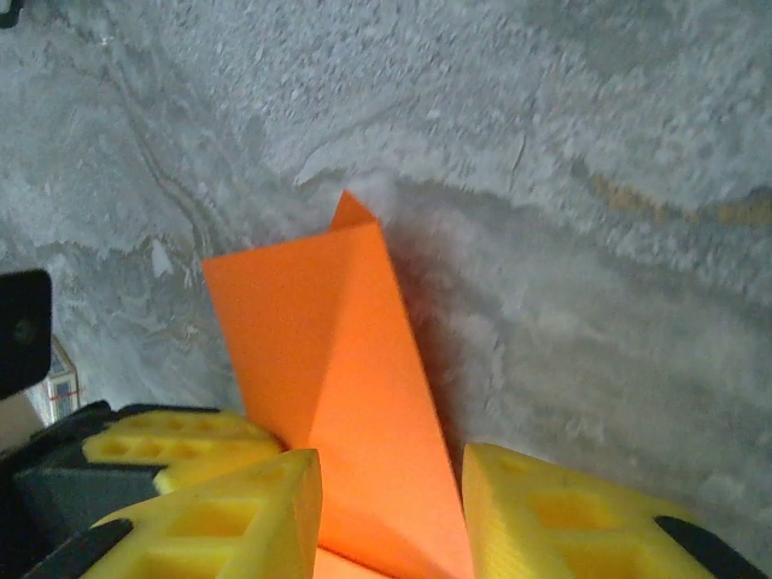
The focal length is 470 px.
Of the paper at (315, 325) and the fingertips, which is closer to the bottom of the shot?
the fingertips
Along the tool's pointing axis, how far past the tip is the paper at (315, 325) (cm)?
~4.5 cm
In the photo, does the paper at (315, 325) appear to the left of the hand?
yes
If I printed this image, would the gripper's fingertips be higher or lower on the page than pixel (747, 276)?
lower
